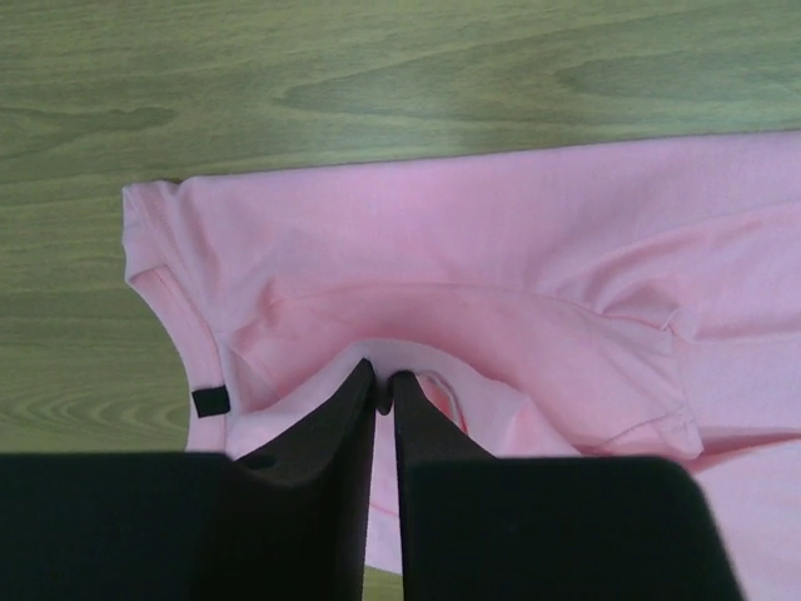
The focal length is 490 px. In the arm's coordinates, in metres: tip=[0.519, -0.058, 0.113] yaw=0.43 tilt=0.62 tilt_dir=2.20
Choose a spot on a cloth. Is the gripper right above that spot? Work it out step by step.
Cloth: pixel (582, 299)
Where the gripper would land: (417, 289)
Gap right in the image ~ 0.075 m
Gap up in the image ~ -0.001 m
Image right, in the arm's axes = (cos(yaw), sin(yaw)) = (cos(0.43), sin(0.43)) = (0.909, 0.417)
Image up, in the arm's axes = (-sin(yaw), cos(yaw)) = (-0.417, 0.909)
Move = gap right * image right + gap up * image up = 0.075 * (0.909, 0.417) + (-0.001) * (-0.417, 0.909) = (0.069, 0.030) m
New position = tip + move = (0.519, -0.058) + (0.069, 0.030) = (0.588, -0.028) m
Distance to move = sqrt(0.069**2 + 0.030**2) = 0.075 m
Lined up (within 0.02 m)? 0.075 >= 0.02, so no
